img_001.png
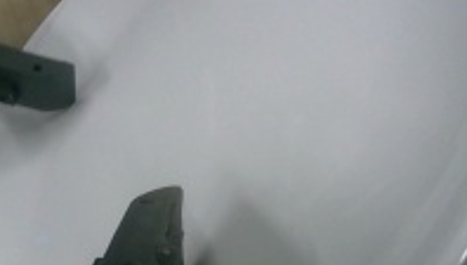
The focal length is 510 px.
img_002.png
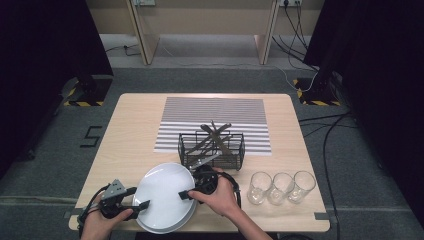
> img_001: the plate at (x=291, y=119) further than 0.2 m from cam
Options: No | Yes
No
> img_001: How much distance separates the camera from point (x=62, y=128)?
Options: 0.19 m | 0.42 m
0.19 m
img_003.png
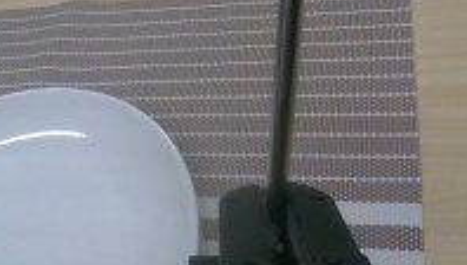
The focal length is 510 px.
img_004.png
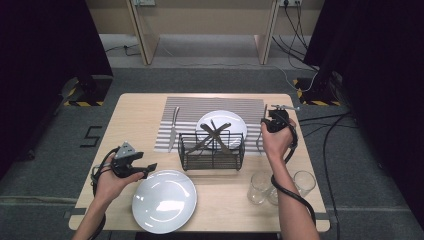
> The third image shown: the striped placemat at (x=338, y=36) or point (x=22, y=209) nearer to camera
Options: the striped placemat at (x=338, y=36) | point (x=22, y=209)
point (x=22, y=209)
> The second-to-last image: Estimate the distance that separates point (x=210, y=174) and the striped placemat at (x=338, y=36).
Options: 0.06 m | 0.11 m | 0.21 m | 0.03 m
0.11 m
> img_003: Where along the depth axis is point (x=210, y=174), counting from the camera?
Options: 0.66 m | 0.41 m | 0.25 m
0.25 m
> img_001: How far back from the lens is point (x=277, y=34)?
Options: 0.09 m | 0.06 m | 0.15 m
0.15 m
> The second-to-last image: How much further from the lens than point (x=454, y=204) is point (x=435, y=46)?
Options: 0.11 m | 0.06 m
0.06 m
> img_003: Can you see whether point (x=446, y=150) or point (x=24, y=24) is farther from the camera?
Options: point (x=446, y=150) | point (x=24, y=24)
point (x=24, y=24)
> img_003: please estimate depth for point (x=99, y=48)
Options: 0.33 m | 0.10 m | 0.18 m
0.33 m
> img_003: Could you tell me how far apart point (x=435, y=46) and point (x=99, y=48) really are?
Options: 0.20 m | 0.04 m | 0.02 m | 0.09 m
0.20 m
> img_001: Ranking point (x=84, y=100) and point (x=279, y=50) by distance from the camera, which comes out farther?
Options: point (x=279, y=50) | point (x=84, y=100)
point (x=84, y=100)
